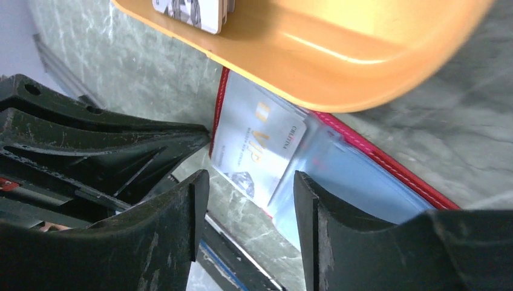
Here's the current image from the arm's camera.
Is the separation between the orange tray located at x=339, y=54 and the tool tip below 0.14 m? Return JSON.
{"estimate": true}
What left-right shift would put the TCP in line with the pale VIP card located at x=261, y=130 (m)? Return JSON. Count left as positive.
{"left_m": -0.005}
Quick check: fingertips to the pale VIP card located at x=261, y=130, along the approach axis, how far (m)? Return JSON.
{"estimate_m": 0.028}
